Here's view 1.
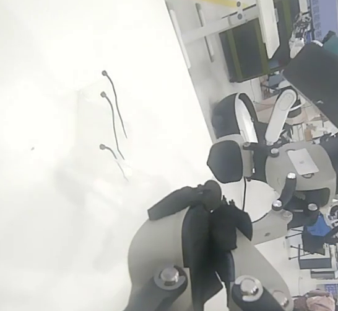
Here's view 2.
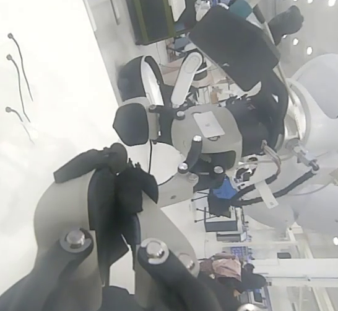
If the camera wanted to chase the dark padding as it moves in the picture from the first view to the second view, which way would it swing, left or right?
left
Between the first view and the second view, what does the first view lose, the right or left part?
right
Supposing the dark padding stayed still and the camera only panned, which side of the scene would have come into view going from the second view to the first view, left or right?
left
